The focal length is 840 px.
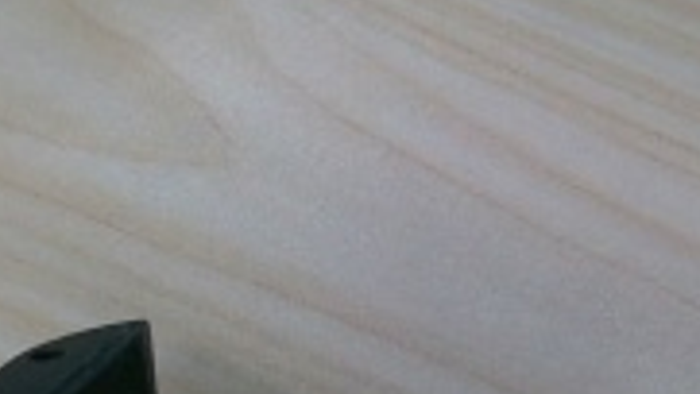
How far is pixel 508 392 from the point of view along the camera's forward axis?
0.326 ft

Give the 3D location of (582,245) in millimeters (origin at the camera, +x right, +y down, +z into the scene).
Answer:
(31, 6, 109)

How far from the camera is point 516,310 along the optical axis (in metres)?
0.105

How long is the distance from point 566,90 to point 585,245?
1.04 inches

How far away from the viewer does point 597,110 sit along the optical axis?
12.1 cm

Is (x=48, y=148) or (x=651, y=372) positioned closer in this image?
(x=651, y=372)

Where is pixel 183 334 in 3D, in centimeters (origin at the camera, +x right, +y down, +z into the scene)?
(-2.1, 1.8, 11.0)

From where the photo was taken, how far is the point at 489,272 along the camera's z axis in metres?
0.109

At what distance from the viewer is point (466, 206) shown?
115 millimetres

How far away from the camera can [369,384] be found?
0.103 meters

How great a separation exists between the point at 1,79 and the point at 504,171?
0.252ft

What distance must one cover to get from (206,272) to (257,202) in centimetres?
1.2

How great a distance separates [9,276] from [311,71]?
51 mm

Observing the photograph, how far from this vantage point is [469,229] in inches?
4.44

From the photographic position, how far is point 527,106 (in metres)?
0.123

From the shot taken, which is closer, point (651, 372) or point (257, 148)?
point (651, 372)

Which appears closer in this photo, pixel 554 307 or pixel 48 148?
pixel 554 307

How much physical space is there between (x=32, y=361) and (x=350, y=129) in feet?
0.195

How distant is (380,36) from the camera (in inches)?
5.25

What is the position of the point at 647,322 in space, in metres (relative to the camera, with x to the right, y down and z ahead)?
(0.038, 0.016, 0.102)

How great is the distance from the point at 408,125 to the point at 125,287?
0.044m
